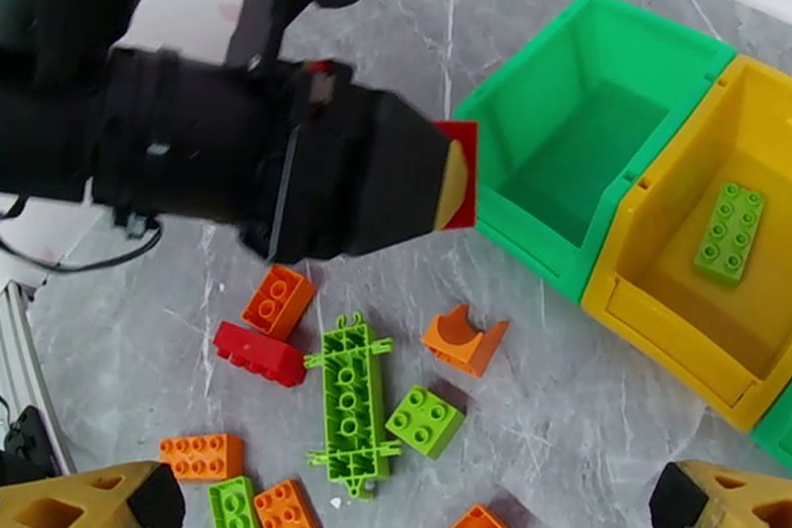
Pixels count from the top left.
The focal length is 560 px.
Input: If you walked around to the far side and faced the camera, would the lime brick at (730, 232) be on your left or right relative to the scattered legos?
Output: left
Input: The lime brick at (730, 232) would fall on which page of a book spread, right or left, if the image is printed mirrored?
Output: left
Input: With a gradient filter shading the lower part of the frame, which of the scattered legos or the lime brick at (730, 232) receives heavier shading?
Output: the scattered legos
